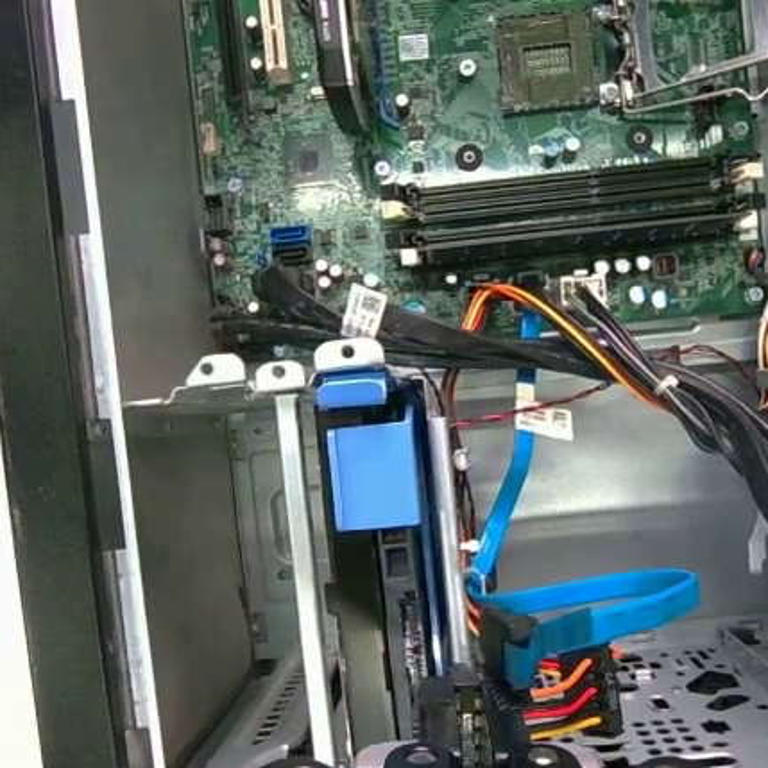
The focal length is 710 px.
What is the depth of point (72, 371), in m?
0.17
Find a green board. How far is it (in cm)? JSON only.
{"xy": [290, 169], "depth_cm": 31.6}
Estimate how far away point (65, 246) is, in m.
0.17
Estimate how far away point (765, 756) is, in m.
0.23
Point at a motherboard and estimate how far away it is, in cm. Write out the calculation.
Pixel: (418, 151)
Endpoints: (201, 161), (756, 161)
Span in pixels = 756 - 201 = 555 px
Real span ≈ 24.1 cm
Depth = focal length · real span / span in pixels = 710 · 24.1 / 555 = 30.8 cm
